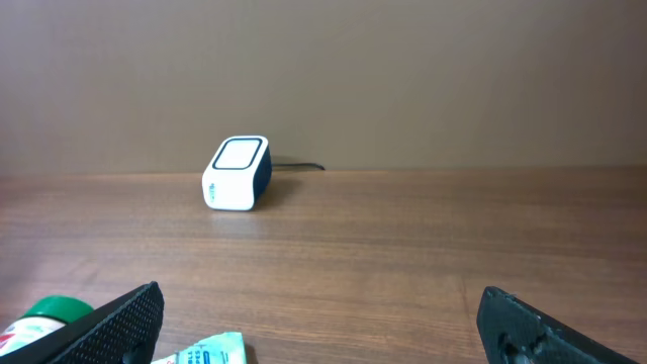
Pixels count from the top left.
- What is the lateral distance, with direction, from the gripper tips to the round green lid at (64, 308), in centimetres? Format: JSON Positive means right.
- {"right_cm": -21.8}
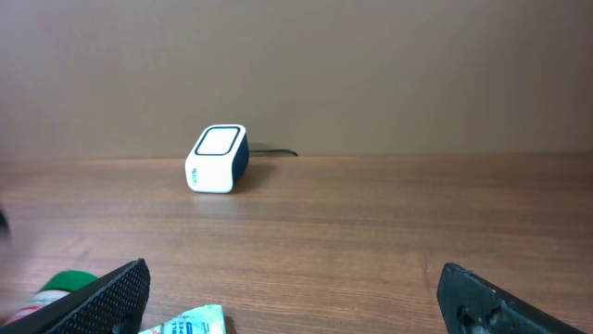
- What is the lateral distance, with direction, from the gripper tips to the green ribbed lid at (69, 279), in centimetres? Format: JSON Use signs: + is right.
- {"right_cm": -21.4}
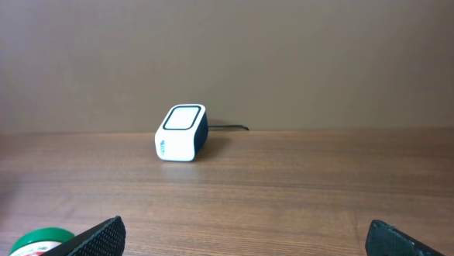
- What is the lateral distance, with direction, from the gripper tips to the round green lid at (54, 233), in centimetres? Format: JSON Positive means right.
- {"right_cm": -21.8}
